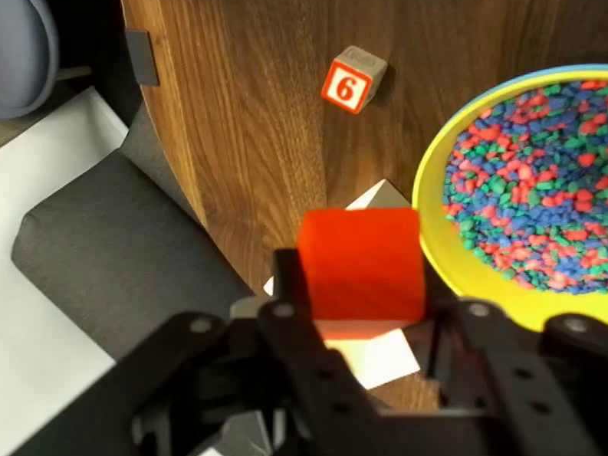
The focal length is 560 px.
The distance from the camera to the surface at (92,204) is 146.3 centimetres.
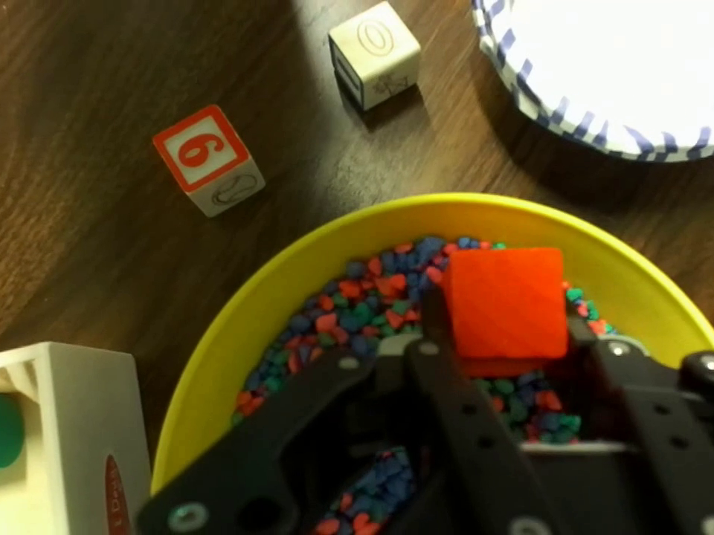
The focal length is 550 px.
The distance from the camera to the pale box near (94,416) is 19.5 centimetres.
